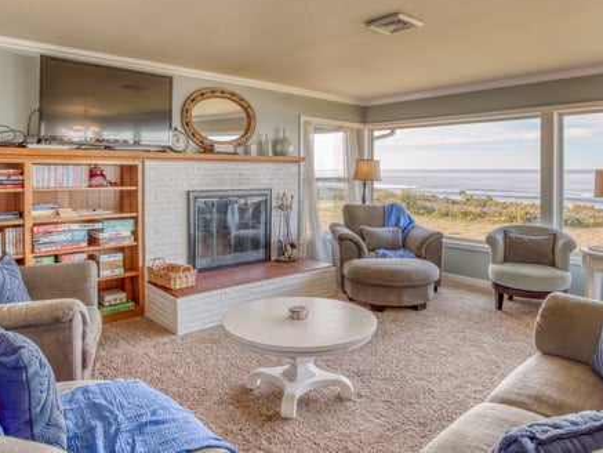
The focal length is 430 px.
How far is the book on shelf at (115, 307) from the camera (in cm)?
371.2
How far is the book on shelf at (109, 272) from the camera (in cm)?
372.9
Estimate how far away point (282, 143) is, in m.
4.883
